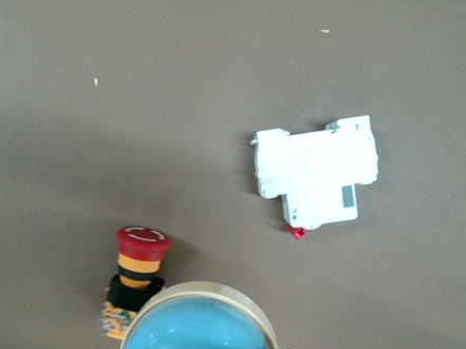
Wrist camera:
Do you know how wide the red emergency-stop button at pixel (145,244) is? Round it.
around 3 centimeters
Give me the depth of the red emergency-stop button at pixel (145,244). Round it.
around 28 centimeters
